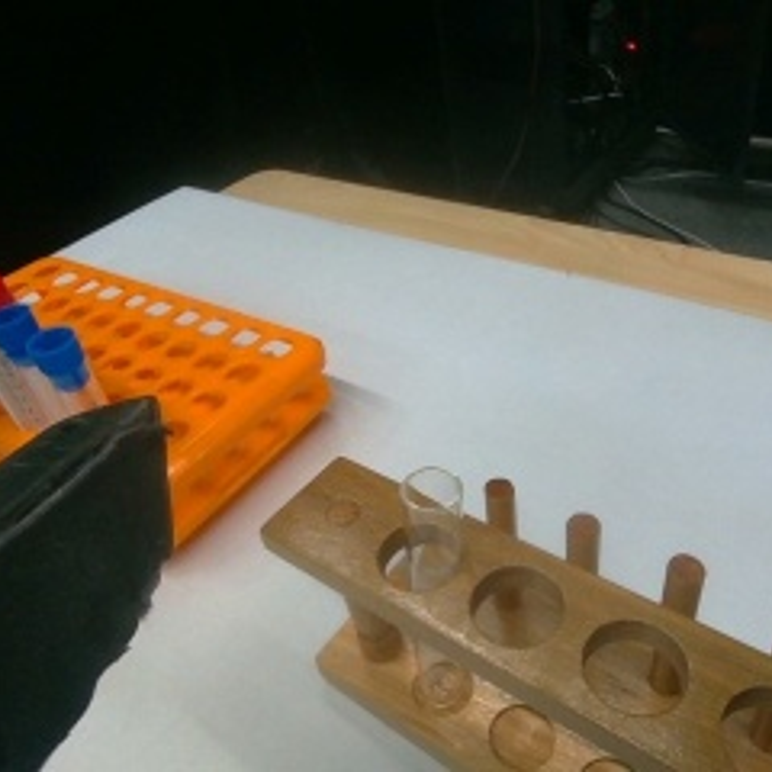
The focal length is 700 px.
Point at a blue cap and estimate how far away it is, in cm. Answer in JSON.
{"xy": [56, 349], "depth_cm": 23.5}
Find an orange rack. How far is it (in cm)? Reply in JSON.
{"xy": [229, 368], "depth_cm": 32.8}
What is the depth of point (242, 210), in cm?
59.3
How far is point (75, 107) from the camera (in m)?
1.203
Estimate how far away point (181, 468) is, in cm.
27.9
